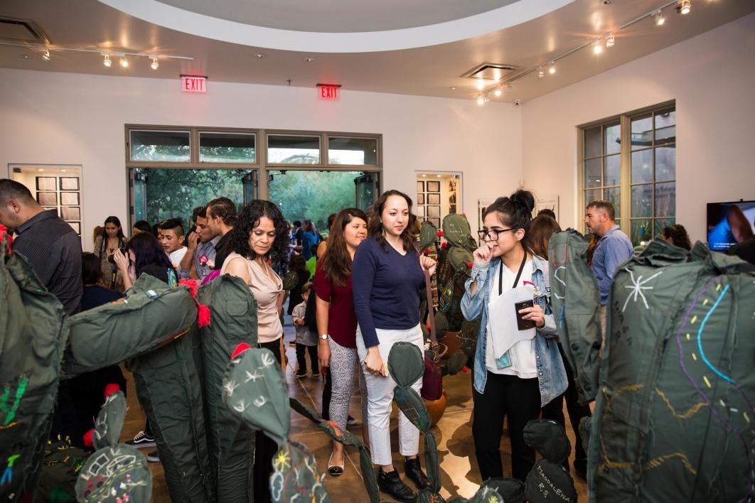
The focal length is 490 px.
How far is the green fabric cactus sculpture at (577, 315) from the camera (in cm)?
83.5
